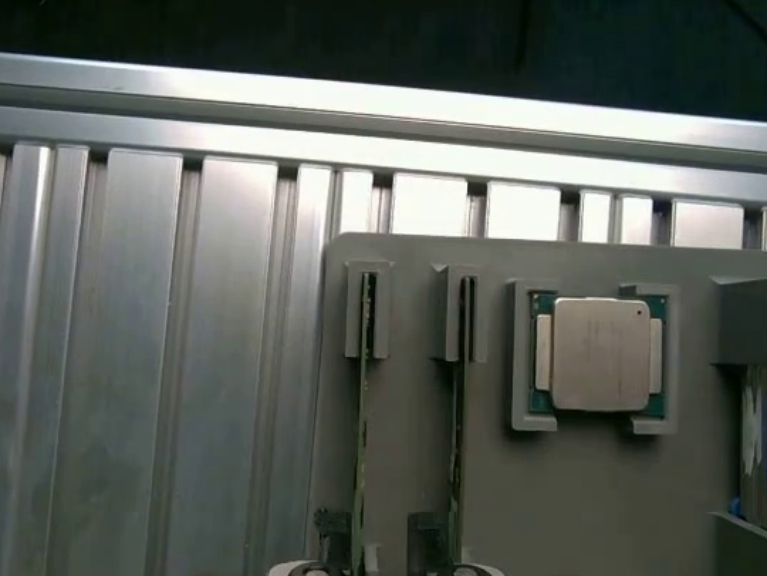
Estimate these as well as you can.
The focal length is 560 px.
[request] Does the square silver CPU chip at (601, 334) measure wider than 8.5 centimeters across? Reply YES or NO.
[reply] NO
